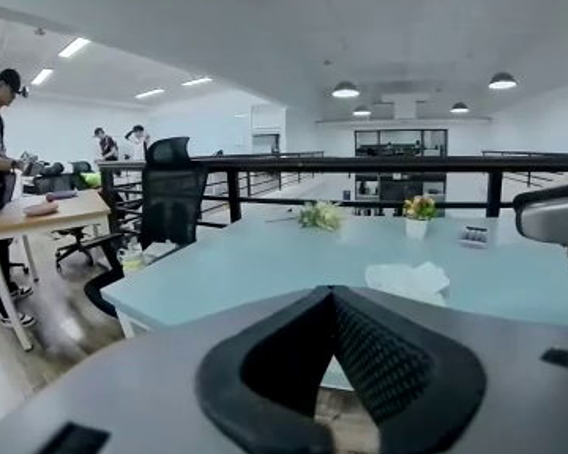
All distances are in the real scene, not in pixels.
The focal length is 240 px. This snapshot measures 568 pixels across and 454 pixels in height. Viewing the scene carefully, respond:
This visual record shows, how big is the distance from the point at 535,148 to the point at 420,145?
9.708 feet

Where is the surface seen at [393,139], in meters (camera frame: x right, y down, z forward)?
(2.972, -2.312, 5.697)

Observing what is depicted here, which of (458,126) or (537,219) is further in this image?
(458,126)

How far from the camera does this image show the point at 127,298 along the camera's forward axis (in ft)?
1.65

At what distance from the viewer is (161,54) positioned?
2.05 meters

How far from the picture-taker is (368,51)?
3.65m

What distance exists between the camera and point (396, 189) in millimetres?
7110

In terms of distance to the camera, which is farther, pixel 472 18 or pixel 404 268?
pixel 472 18

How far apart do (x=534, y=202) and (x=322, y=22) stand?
14.172ft

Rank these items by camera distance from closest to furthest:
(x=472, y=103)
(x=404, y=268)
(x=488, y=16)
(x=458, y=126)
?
(x=404, y=268) → (x=488, y=16) → (x=472, y=103) → (x=458, y=126)

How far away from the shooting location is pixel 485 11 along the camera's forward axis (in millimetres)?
1774

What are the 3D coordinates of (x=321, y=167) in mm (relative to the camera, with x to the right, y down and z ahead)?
(178, -285, 1126)

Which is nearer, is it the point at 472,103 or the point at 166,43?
the point at 166,43

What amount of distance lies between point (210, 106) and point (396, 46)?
14.404ft

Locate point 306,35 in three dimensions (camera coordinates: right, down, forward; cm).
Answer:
(29.4, -335.9, 332.2)

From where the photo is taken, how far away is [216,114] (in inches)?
204.55

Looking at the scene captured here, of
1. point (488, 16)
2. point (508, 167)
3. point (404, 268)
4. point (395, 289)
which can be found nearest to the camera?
point (395, 289)

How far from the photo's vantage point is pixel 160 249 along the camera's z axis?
1.31 m

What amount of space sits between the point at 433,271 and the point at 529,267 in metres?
0.31

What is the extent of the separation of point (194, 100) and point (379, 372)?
6.31m

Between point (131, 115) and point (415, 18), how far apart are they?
6.70m

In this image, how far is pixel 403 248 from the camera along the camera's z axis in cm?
67.0

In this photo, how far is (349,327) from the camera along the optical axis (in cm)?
9.3
